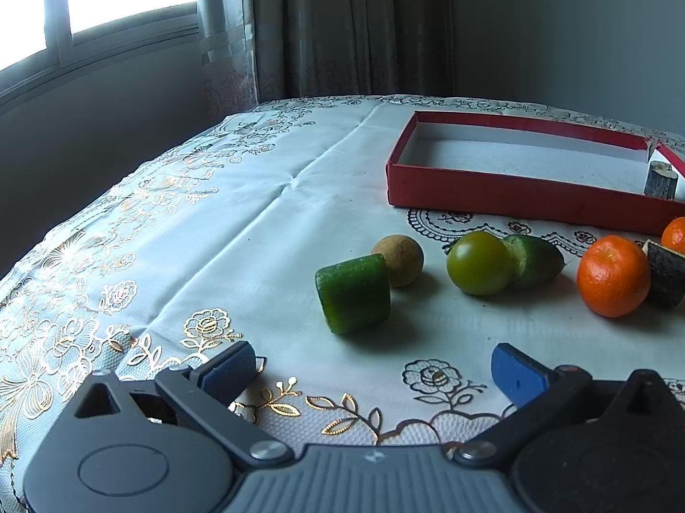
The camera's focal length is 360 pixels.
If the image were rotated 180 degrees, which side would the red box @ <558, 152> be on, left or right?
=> left
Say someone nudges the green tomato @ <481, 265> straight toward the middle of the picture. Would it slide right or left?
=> left
